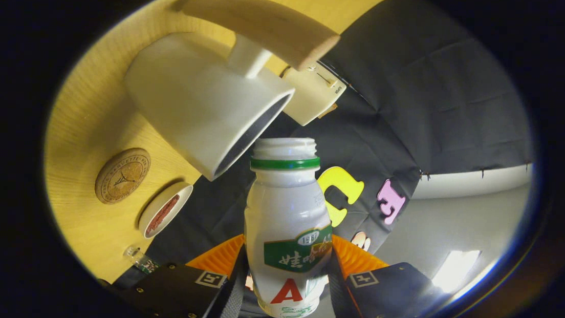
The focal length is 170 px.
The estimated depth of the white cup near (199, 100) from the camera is 50 millimetres.
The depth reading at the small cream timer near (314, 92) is 436 millimetres.
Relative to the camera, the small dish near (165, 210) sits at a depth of 278 millimetres.
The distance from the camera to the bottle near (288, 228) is 81 millimetres.
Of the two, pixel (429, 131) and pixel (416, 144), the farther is pixel (416, 144).
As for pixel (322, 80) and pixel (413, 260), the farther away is pixel (413, 260).
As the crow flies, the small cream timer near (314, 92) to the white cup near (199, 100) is 447 millimetres.
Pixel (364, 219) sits 1014 millimetres from the camera.
